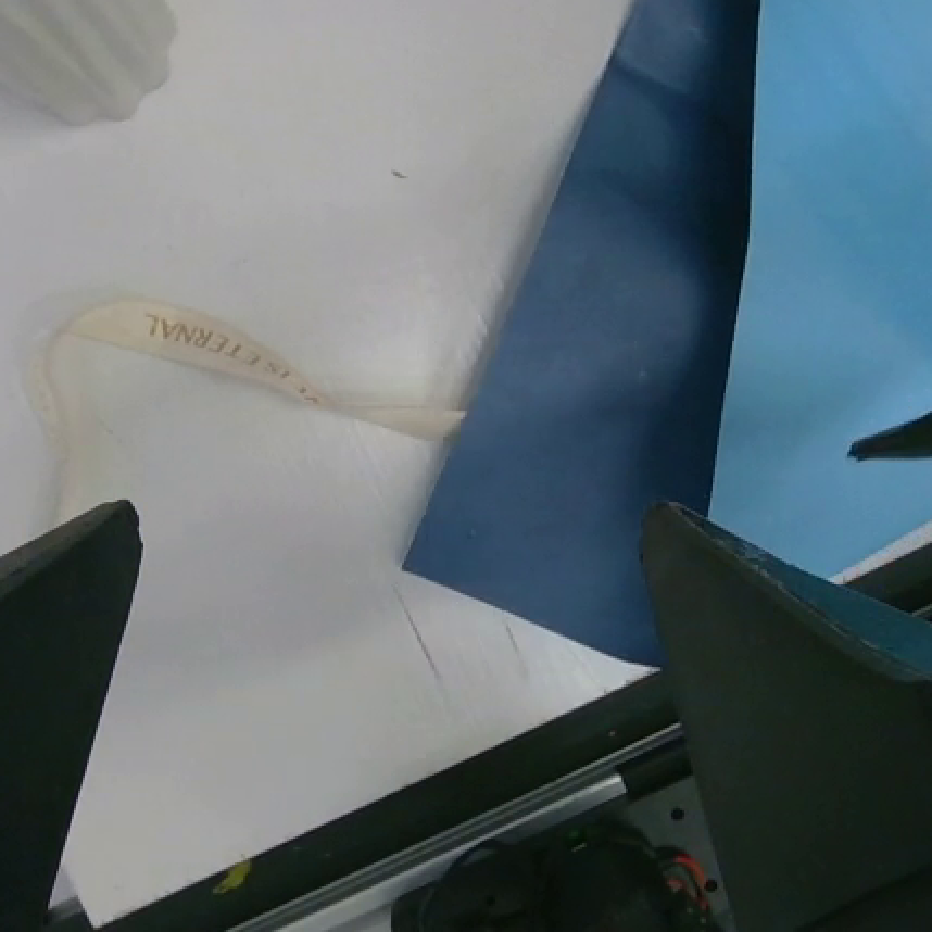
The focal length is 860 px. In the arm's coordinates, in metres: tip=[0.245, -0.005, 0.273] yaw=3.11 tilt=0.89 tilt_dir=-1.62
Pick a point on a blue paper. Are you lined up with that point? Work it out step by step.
Blue paper: pixel (920, 242)
Going straight down, the gripper lands at: (382, 460)
Error right in the image ≈ 0.246 m
Error up in the image ≈ 0.100 m
Image right, in the arm's axes = (cos(yaw), sin(yaw)) = (cos(3.11), sin(3.11)) = (-1.000, 0.032)
Image up, in the arm's axes = (-sin(yaw), cos(yaw)) = (-0.032, -1.000)
Move = error right * image right + error up * image up = 0.246 * (-1.000, 0.032) + 0.100 * (-0.032, -1.000) = (-0.249, -0.092) m
Goal = tip + move = (0.245, -0.005) + (-0.249, -0.092) = (-0.004, -0.097) m
Distance to move = sqrt((-0.249)^2 + (-0.092)^2) = 0.265 m
Lined up (within 0.02 m)? 0.265 >= 0.02, so no
